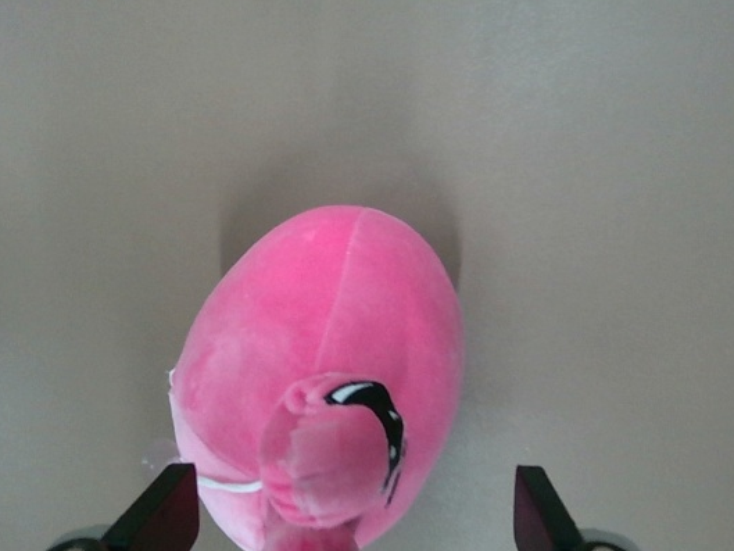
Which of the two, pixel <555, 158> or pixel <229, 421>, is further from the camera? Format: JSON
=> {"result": "pixel <555, 158>"}
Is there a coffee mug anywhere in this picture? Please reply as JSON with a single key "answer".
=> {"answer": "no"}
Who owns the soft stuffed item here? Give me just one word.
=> Unknown
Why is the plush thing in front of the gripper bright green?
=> It's pink, not green.
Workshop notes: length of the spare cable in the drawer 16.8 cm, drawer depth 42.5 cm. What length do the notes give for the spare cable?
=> The notes give the spare cable's length as 16.8 cm.
